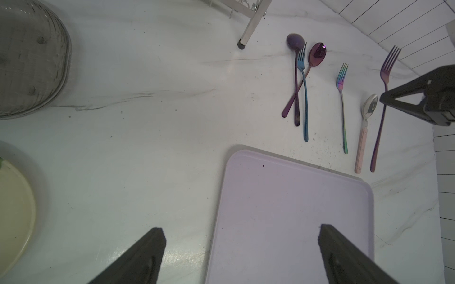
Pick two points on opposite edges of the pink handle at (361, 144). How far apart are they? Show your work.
True size ≈ 12.5 cm
Endpoints: (357, 173), (364, 127)
Size in pixels = √((364 − 357)² + (173 − 127)²) = 47 px
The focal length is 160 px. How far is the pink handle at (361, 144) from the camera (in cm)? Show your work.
Distance from the camera = focal length × true size / size in pixels = 160 × 12.5 / 47 = 42.6 cm
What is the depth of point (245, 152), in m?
0.29
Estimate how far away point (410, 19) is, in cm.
42.9
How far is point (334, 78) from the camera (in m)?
0.41
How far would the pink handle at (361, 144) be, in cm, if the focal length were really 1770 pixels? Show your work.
Distance from the camera = focal length × true size / size in pixels = 1770 × 12.5 / 47 = 470.7 cm
